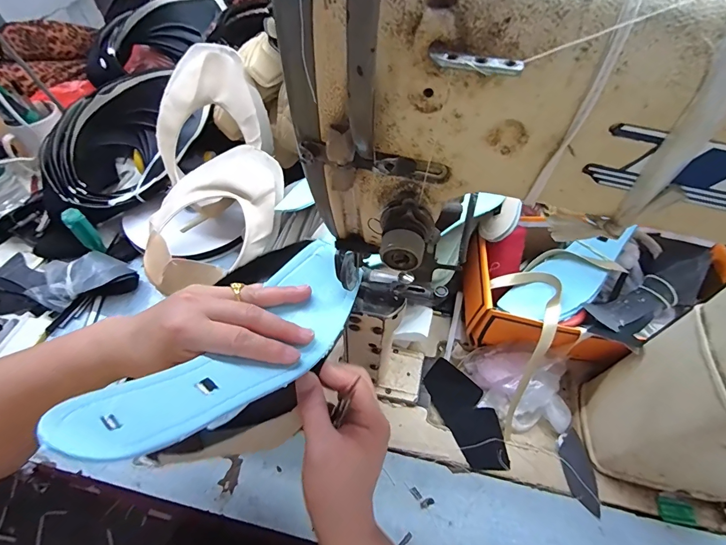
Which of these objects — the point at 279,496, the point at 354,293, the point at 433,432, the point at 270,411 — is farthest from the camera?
the point at 433,432

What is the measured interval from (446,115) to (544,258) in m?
0.40

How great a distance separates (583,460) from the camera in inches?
16.07

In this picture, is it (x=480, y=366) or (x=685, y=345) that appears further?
(x=480, y=366)

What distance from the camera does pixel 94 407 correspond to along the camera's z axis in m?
0.18

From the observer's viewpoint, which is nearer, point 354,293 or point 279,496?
point 354,293

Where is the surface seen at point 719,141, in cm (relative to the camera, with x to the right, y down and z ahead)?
(12.1, -4.4, 13.0)

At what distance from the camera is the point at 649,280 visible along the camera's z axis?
1.477ft

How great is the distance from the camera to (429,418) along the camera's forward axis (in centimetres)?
43.8

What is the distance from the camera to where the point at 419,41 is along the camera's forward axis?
12.9 cm

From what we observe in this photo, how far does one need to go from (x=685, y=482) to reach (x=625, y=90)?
16.76 inches

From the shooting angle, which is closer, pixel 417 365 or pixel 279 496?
pixel 279 496

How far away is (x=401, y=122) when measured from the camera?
155 millimetres

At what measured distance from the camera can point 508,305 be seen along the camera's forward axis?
0.45 m

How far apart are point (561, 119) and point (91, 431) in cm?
23.4

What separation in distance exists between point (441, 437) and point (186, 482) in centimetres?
27.6

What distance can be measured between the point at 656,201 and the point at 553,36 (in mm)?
77

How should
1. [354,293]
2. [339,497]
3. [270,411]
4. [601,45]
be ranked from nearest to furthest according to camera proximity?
[601,45] → [339,497] → [270,411] → [354,293]

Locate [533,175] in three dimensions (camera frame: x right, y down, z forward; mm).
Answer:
(71, -41, 159)

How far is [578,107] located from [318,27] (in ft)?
0.32

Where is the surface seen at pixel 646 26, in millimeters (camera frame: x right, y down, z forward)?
(87, -76, 118)

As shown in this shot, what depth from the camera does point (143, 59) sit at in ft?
2.24

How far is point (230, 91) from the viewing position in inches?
20.31
